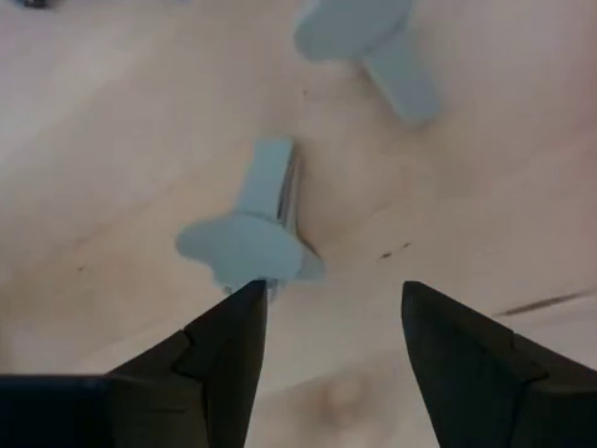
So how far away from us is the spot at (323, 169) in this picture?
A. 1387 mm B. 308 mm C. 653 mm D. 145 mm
D
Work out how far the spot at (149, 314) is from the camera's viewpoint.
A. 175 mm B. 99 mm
A
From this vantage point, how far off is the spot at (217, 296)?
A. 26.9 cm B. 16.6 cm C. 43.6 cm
B
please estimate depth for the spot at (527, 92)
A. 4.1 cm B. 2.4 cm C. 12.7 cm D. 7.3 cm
C
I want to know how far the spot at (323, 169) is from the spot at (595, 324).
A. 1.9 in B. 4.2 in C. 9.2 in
B
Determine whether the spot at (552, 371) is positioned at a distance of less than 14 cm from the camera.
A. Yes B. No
A
